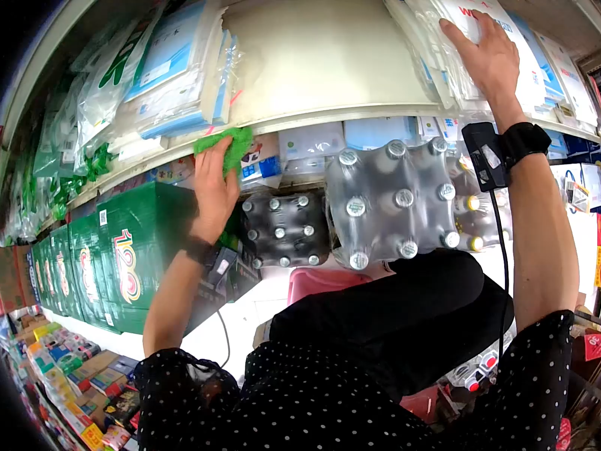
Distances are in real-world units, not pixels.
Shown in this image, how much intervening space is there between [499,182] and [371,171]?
0.239 m

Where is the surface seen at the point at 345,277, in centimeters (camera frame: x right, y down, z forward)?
(15.3, 18.1, 77.9)

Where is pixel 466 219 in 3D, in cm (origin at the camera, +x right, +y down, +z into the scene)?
(30.4, -1.2, 34.8)

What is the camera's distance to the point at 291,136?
1.976 feet

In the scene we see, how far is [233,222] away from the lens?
2.187ft

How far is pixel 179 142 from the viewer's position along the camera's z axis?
13.98 inches

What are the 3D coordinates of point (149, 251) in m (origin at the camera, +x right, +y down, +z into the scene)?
(-0.267, 0.043, 0.343)

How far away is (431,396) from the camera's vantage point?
20.40 inches

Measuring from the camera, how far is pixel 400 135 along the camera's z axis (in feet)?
1.962

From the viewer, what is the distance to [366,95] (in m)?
0.328

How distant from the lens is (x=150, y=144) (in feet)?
1.066

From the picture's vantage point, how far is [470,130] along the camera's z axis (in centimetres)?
17.0

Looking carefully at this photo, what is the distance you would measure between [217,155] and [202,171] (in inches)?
1.39

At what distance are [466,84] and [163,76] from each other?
0.396 meters

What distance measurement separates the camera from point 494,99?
154 mm

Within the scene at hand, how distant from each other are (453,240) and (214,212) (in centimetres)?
36.0

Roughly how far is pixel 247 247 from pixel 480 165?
67.9 centimetres

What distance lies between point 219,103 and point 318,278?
0.622 m
